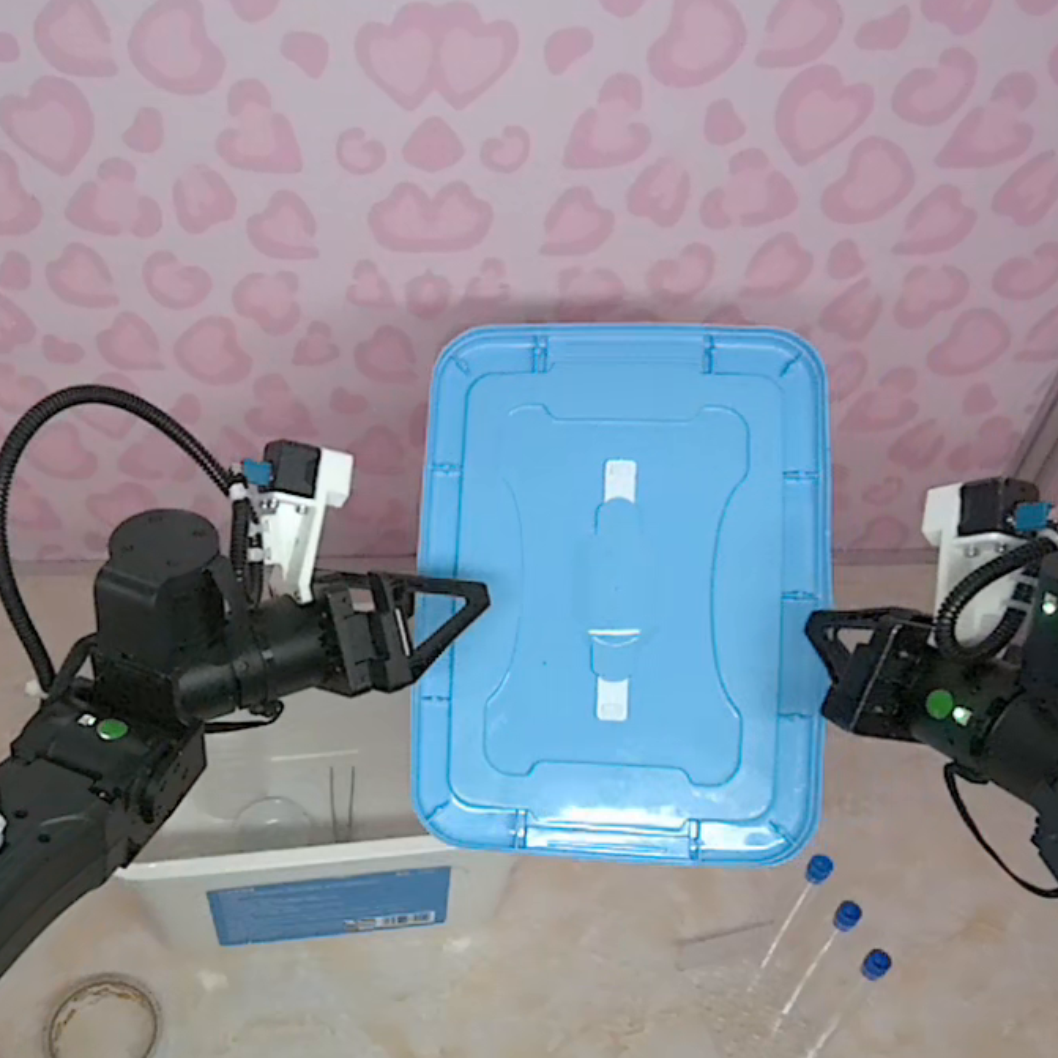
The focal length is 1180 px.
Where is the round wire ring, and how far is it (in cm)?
(103, 1028), 92.1 cm
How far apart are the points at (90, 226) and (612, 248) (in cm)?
44.0
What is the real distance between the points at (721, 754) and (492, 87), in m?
0.544
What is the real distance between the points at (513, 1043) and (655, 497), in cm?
43.8
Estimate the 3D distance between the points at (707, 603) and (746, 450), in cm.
9.9
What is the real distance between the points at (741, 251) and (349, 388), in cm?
36.2
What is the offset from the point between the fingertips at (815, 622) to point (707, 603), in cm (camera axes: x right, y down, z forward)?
-6.4, -1.2, 0.8
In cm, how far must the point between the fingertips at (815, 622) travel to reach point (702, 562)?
7.7
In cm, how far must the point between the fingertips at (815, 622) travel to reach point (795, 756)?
8.3
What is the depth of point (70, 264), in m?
1.009
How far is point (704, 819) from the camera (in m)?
0.722
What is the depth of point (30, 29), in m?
0.871
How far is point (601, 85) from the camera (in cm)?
90.8
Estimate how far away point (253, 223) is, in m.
0.987
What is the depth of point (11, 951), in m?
0.533
